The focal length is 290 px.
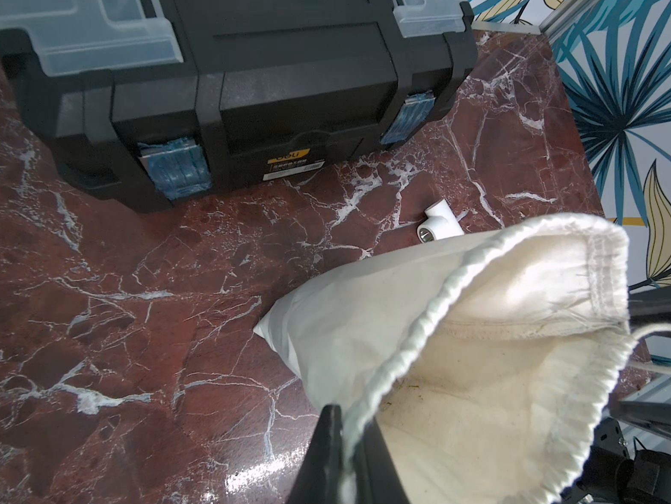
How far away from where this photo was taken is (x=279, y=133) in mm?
282

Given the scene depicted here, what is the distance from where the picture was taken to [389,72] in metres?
0.269

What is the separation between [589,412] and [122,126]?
0.997 ft

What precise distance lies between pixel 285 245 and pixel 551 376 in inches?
12.36

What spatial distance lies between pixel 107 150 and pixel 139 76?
54 mm

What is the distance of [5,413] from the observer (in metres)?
0.288

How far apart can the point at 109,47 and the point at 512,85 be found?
65.8cm

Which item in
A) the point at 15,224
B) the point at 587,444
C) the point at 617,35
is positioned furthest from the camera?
the point at 617,35

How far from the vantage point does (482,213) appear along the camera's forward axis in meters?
0.491

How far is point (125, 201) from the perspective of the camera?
29.6cm

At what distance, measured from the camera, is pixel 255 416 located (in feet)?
1.129

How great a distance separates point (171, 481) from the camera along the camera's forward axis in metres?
0.313

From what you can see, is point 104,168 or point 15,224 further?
point 15,224

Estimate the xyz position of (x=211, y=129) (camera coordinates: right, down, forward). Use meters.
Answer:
(-0.097, -0.090, 0.230)

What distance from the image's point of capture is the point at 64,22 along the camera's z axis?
0.188 m

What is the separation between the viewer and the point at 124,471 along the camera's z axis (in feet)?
0.996

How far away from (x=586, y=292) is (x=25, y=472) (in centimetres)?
47.3

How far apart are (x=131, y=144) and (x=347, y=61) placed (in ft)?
0.605

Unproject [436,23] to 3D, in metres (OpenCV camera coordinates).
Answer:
(0.101, -0.213, 0.283)

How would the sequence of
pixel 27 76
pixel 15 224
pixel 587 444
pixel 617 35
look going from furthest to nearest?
1. pixel 617 35
2. pixel 15 224
3. pixel 27 76
4. pixel 587 444

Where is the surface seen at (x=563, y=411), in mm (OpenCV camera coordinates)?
(97, 63, 118)

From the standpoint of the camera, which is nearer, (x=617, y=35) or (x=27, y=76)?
(x=27, y=76)

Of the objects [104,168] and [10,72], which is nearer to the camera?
[10,72]
